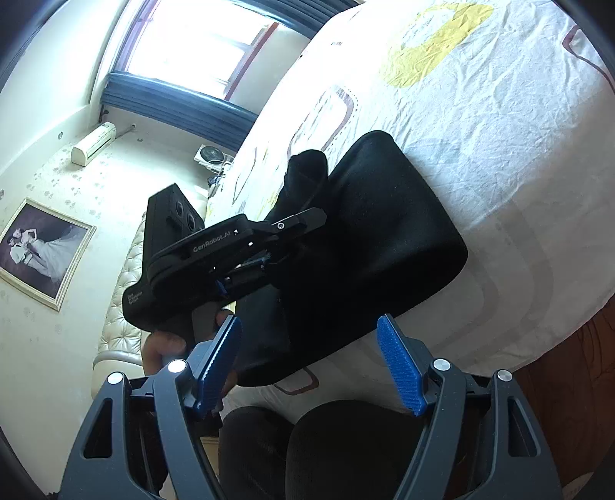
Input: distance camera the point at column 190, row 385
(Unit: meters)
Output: 0.07 meters.
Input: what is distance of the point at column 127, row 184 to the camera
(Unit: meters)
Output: 1.82 meters.
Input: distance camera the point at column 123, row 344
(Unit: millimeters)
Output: 916 millimeters.
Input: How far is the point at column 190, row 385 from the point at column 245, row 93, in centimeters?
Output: 332 centimeters.
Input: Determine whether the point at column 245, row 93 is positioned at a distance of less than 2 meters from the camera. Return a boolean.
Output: False
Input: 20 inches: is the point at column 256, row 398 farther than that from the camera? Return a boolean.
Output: False
